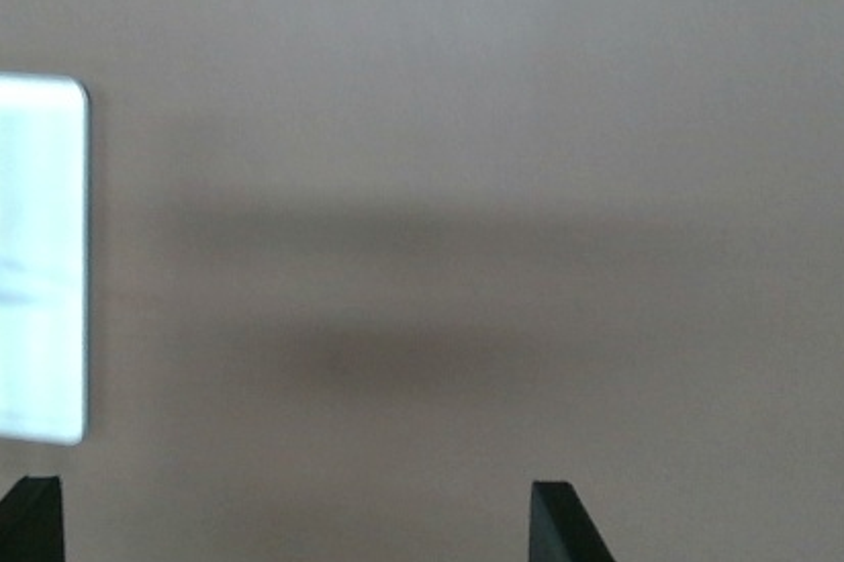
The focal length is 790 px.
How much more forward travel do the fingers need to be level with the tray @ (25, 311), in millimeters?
approximately 352 millimeters
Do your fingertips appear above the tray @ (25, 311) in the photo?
no
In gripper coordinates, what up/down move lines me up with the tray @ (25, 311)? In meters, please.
down: 0.044 meters
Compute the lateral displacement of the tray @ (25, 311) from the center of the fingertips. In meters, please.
left: 0.204 meters
